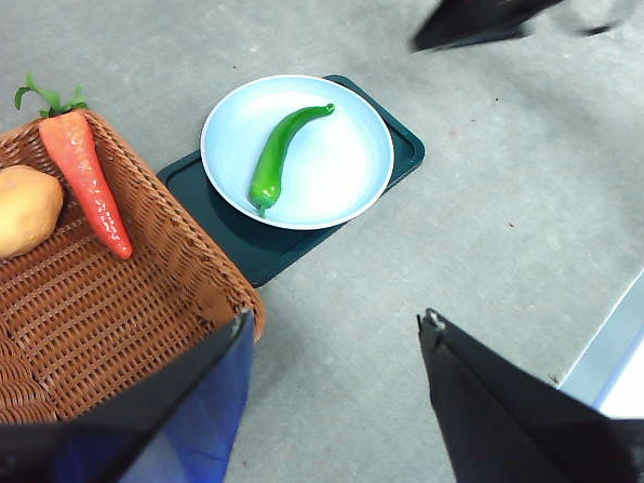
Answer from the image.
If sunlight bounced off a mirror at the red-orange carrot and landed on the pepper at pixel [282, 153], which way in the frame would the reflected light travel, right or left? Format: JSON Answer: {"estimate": "right"}
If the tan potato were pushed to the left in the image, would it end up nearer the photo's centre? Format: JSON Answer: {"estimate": "no"}
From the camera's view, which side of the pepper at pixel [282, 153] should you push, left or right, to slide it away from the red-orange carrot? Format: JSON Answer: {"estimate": "left"}
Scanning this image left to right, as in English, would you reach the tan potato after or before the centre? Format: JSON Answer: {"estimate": "before"}
